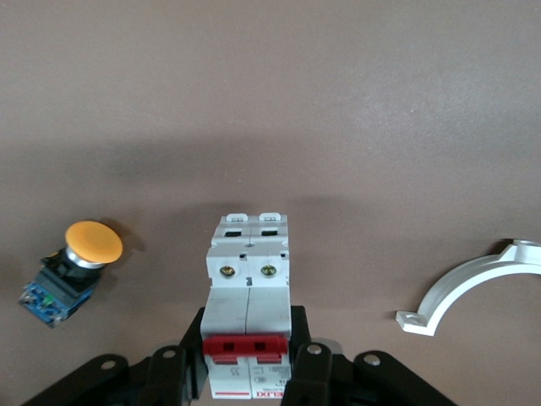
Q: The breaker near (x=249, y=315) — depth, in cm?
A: Approx. 13.1 cm
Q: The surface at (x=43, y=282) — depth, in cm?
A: Approx. 23.5 cm
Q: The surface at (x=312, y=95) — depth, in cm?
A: Approx. 22.2 cm
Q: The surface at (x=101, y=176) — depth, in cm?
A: Approx. 24.7 cm
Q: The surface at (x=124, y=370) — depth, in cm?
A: Approx. 10.8 cm
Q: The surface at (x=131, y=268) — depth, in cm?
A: Approx. 26.1 cm
